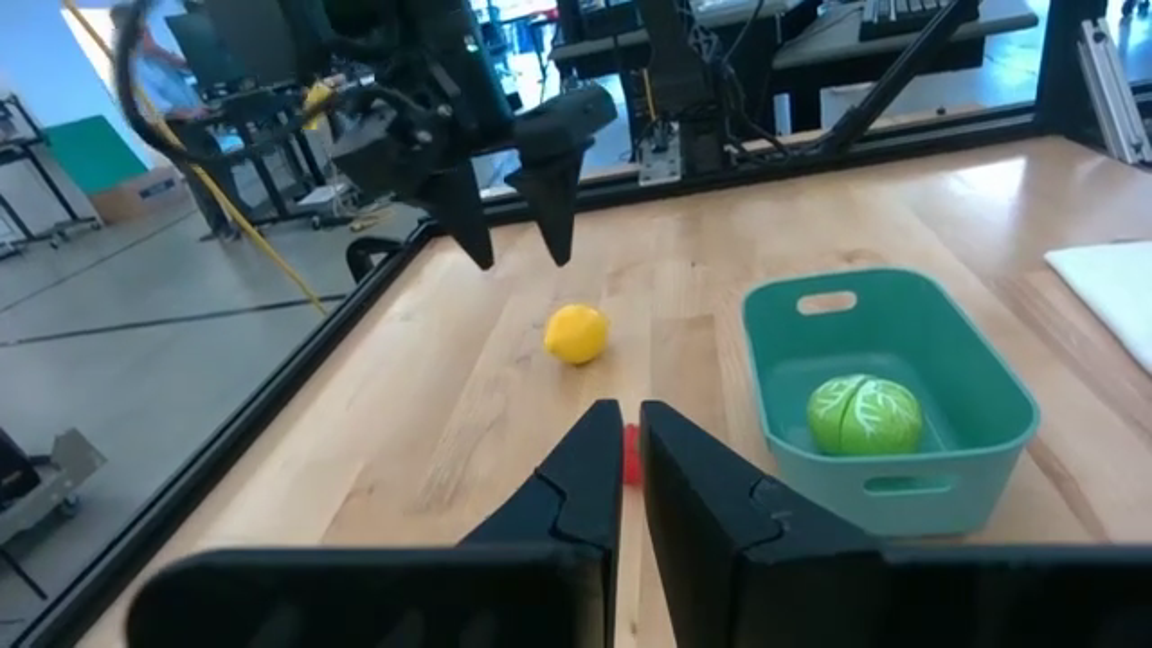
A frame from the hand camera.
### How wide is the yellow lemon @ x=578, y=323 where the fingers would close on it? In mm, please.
43

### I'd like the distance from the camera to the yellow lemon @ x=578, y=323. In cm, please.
40.9

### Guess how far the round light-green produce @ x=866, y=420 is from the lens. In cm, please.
26.3

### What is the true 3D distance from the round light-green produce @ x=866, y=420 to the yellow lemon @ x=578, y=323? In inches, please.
7.9

